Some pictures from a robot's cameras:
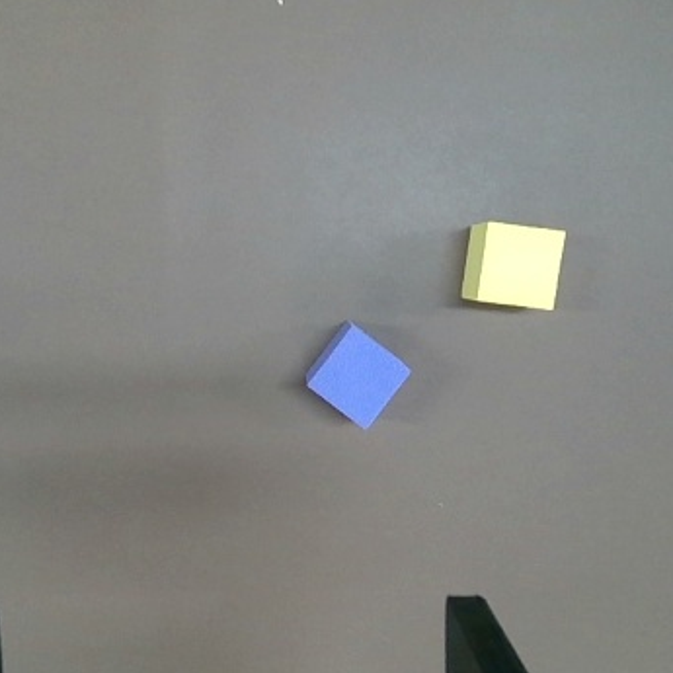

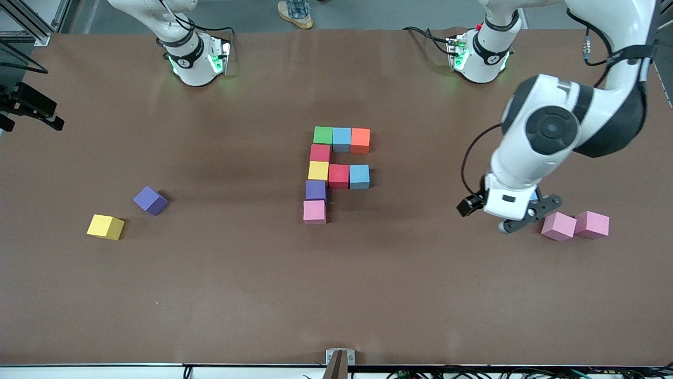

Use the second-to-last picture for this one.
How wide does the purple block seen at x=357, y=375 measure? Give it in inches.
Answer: 3 inches.
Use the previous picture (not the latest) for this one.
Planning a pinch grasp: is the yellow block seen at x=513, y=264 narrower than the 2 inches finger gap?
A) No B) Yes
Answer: A)
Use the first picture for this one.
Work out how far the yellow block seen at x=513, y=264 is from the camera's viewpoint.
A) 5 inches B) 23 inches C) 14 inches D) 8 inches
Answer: B)
